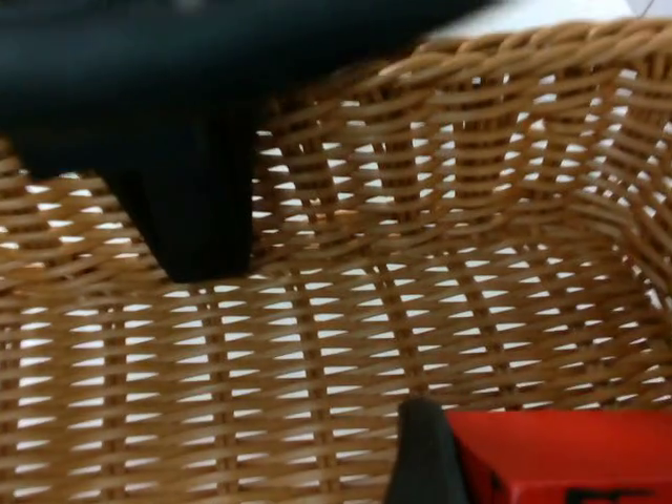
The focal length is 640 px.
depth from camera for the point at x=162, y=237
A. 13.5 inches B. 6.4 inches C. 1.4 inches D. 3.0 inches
B. 6.4 inches
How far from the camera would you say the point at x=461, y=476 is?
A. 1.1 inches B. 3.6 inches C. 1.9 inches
B. 3.6 inches
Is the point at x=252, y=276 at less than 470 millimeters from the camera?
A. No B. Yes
B. Yes
